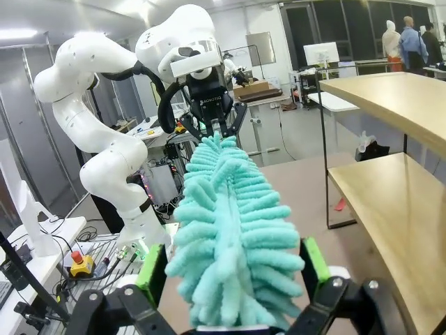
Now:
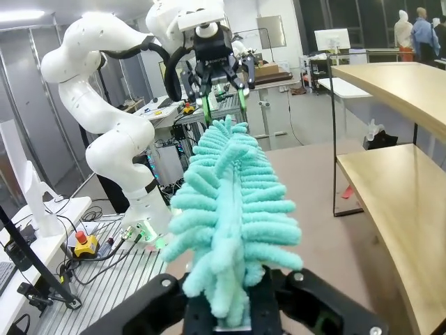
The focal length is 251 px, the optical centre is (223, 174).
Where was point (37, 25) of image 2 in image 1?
[30, 44]
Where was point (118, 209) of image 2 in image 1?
[112, 228]
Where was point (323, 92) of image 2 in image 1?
[313, 107]
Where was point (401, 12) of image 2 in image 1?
[388, 22]
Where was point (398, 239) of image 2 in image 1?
[391, 246]
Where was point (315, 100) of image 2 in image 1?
[306, 115]
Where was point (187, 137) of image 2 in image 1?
[180, 156]
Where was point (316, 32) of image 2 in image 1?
[305, 47]
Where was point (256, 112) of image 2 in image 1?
[247, 130]
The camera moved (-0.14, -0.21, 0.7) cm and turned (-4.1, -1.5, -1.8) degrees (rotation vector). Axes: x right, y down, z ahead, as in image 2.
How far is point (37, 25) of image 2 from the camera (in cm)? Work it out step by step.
Match in image 1: (30, 44)
Lens distortion: too large to triangulate
Depth: about 230.4 cm
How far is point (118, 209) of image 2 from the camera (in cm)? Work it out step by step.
Match in image 1: (112, 228)
Lens distortion: too large to triangulate
Depth: about 238.1 cm
